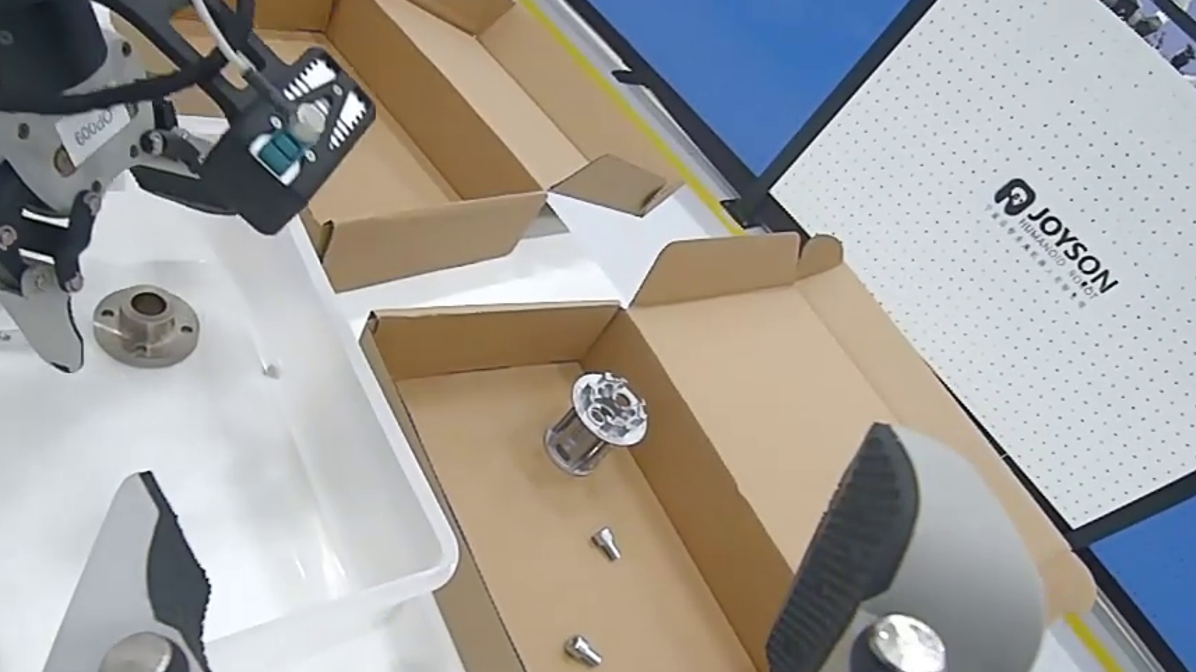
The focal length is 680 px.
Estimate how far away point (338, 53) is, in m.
0.667
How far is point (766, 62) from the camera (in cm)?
207.9
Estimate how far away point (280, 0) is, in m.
0.625
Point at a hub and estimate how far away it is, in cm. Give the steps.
Location: (143, 322)
Opposite edges: (146, 284), (146, 368)
Size in the image = 368 - 284 = 84 px
Real size ~ 4.8 cm
Depth = focal length * real size / size in the image = 680 * 4.8 / 84 = 38.9 cm
